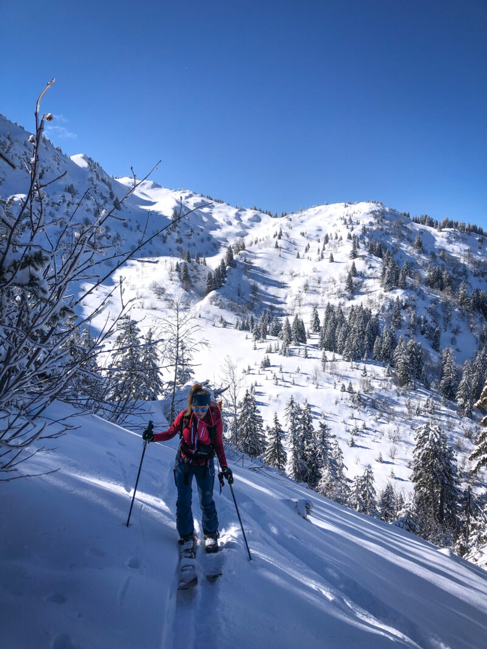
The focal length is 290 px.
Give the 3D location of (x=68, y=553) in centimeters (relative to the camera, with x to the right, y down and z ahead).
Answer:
(-141, 184, 230)

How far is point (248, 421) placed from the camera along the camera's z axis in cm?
2448

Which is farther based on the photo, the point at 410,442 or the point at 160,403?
the point at 410,442

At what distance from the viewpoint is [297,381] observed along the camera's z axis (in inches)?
2334

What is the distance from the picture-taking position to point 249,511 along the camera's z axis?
419cm

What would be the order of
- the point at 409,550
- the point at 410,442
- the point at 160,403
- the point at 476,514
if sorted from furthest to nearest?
1. the point at 410,442
2. the point at 476,514
3. the point at 160,403
4. the point at 409,550

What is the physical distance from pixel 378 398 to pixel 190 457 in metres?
62.1

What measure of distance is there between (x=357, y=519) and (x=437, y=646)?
4942mm

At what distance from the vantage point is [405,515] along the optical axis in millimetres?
17875

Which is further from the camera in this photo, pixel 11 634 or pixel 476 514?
pixel 476 514

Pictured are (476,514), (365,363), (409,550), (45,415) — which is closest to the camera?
(45,415)

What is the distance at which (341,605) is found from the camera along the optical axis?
2938 mm

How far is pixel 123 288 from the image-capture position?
7.06ft

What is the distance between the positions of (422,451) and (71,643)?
96.9 ft

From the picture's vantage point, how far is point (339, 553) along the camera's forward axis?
408 cm

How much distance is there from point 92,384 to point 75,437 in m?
2.07

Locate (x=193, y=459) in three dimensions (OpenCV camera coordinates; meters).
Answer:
(-0.58, 1.56, 3.30)

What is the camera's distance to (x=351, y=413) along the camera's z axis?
51.0 meters

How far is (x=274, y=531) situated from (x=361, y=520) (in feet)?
16.6

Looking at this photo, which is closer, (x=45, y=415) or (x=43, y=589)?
(x=43, y=589)

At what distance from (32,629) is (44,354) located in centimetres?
199

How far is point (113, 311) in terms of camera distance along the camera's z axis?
6172 centimetres

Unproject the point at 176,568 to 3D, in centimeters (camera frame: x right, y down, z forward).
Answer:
(-64, 234, 274)
